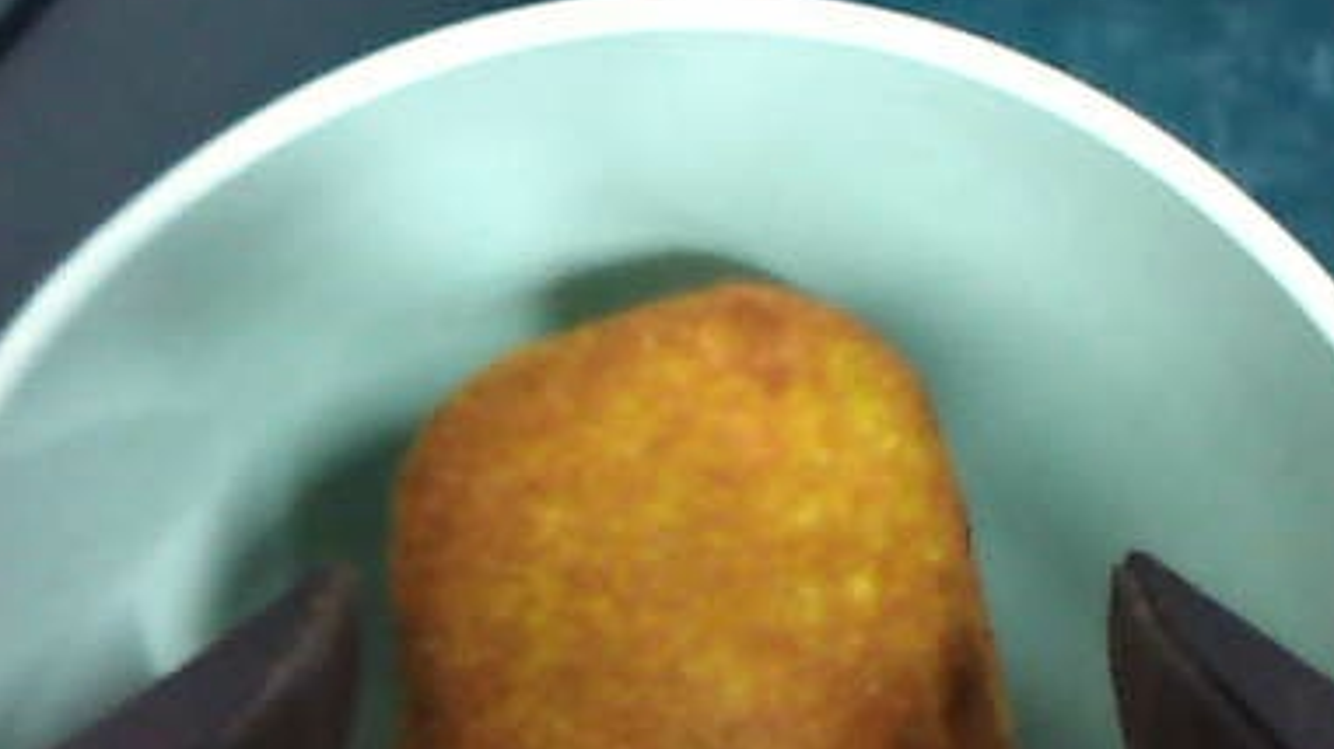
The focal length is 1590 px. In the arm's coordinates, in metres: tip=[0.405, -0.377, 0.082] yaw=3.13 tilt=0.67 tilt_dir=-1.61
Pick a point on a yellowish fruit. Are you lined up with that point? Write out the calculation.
Yellowish fruit: at (702, 691)
Where the gripper would land, going straight down: (753, 608)
Offset right in the picture ~ -0.004 m
Offset up in the picture ~ -0.006 m
Picture right, in the arm's axes = (cos(yaw), sin(yaw)) = (cos(3.13), sin(3.13)) = (-1.000, 0.012)
Picture up, in the arm's axes = (-sin(yaw), cos(yaw)) = (-0.012, -1.000)
Move = offset right * picture right + offset up * picture up = -0.004 * (-1.000, 0.012) + (-0.006) * (-0.012, -1.000) = (0.004, 0.006) m
New position = tip + move = (0.405, -0.377) + (0.004, 0.006) = (0.409, -0.371) m
Distance to move = sqrt(0.004**2 + 0.006**2) = 0.007 m
Lined up (within 0.02 m)? 0.007 < 0.02, so yes
